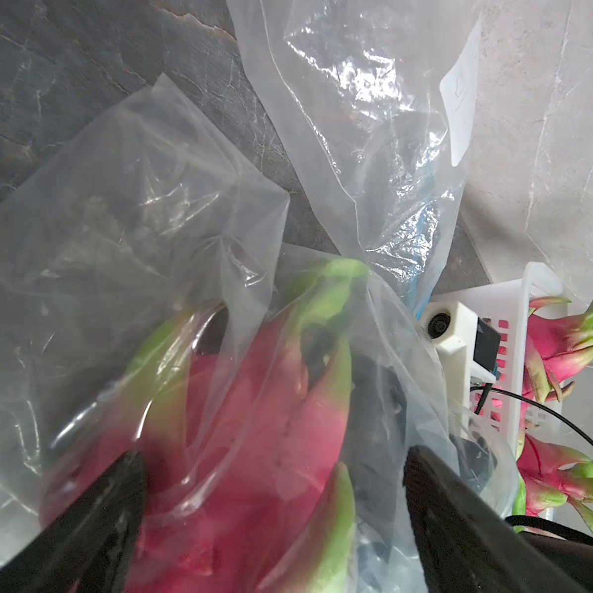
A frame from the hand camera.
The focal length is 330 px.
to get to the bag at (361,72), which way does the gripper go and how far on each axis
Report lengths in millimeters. I can touch the bag at (361,72) with my fingertips by moving 42 mm right, 101 mm up and 126 mm forward.
